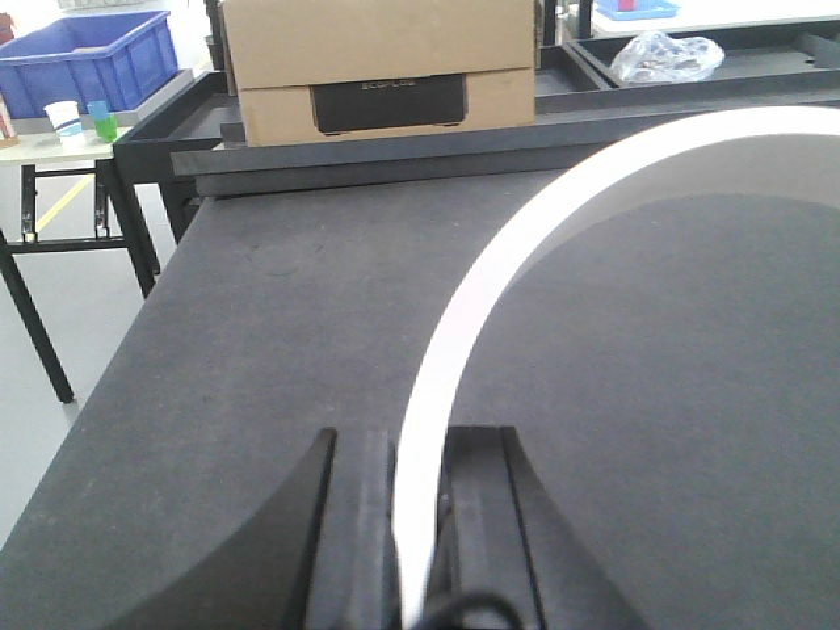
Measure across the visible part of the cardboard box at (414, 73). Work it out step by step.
Real size: about 46.2 cm
Endpoints: (235, 73), (534, 73)
Size in pixels = 534 - 235 = 299 px
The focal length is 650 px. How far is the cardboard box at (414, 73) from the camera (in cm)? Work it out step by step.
Distance = focal length * real size / size in pixels = 650 * 46.2 / 299 = 100.4 cm
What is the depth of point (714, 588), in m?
0.425
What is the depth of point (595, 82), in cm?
156.3
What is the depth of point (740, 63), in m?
1.843
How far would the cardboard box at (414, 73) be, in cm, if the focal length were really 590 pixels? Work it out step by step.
Distance = focal length * real size / size in pixels = 590 * 46.2 / 299 = 91.2 cm
